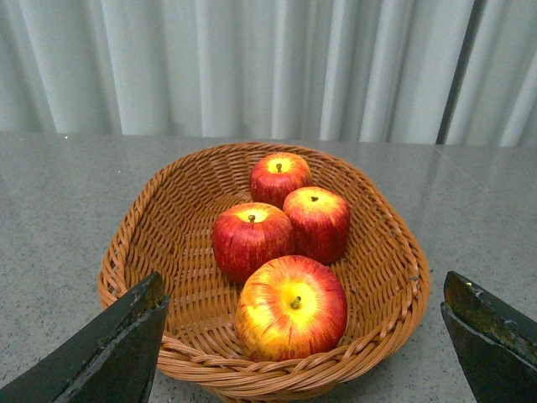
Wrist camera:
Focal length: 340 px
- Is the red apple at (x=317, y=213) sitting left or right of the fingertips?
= right
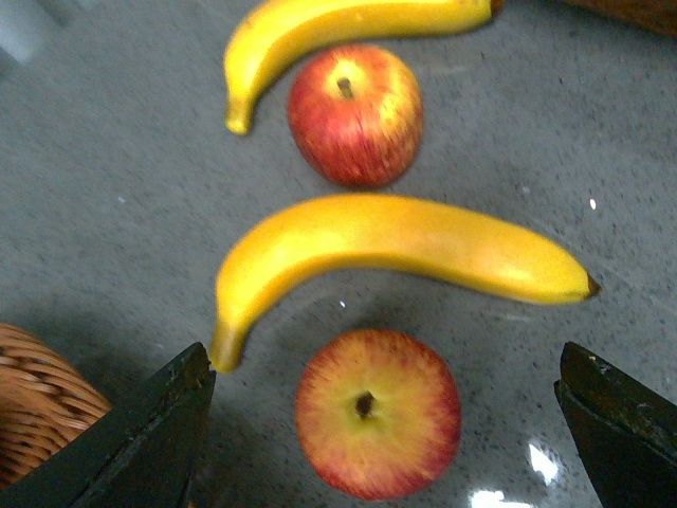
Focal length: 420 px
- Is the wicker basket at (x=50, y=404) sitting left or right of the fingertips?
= left
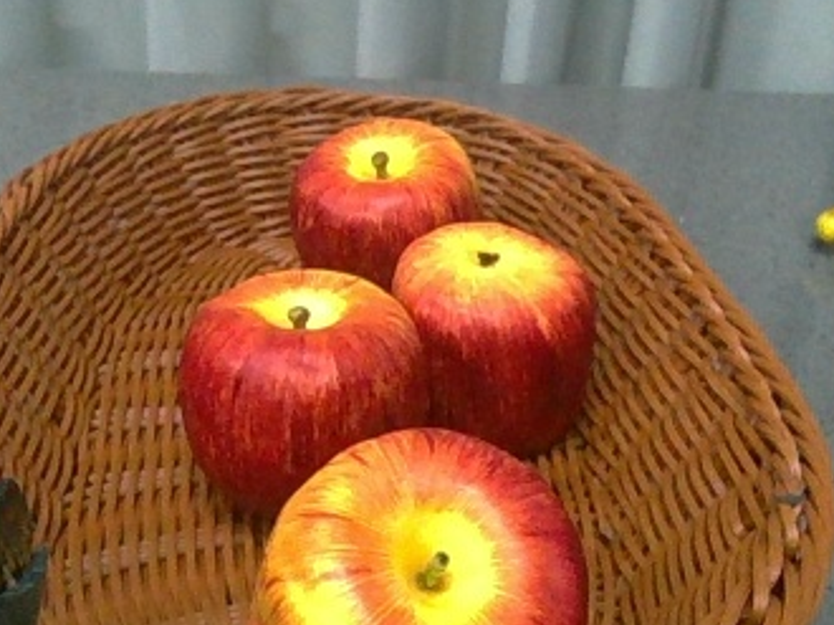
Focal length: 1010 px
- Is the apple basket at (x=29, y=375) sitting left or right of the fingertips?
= left
